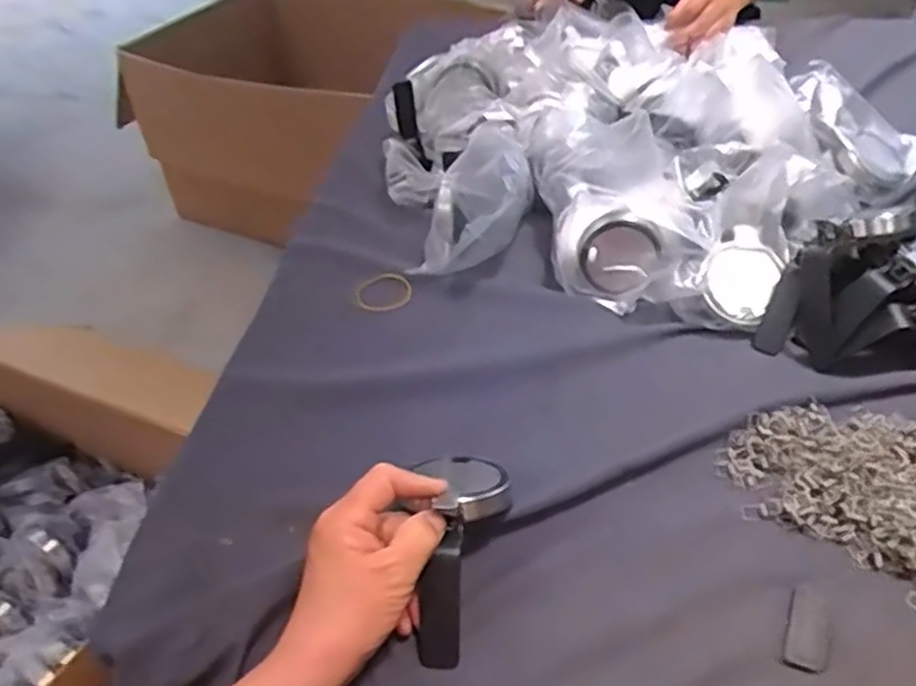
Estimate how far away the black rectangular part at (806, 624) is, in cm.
42.7
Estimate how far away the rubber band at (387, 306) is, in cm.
66.3
